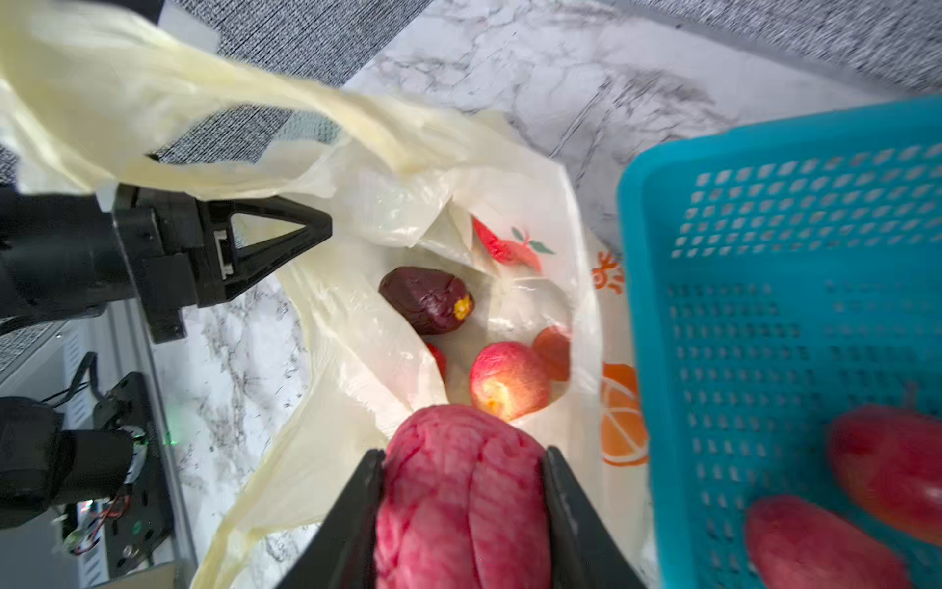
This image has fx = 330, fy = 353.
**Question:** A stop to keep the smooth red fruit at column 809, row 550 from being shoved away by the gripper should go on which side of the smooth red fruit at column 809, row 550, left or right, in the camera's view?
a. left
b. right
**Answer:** b

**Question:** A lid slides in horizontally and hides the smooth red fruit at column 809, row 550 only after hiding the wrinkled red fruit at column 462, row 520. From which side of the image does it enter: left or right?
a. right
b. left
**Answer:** b

